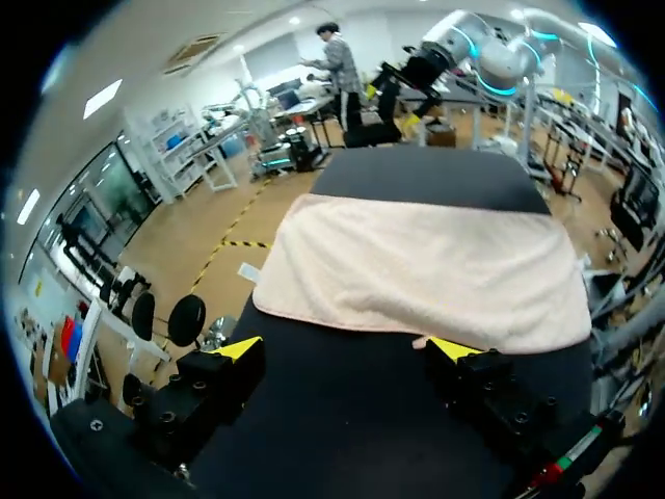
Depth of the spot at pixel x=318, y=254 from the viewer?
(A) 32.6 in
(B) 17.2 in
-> B
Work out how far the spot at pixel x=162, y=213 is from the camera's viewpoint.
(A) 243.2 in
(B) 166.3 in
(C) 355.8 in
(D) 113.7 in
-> D
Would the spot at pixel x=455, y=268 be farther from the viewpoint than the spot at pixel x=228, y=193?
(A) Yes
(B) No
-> B
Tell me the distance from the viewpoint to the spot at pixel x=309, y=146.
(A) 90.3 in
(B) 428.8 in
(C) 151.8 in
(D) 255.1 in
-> A
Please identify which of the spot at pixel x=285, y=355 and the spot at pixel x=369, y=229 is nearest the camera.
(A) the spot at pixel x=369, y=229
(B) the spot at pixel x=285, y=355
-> B
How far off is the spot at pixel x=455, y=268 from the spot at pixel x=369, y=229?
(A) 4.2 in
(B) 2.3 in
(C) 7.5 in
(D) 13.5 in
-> C
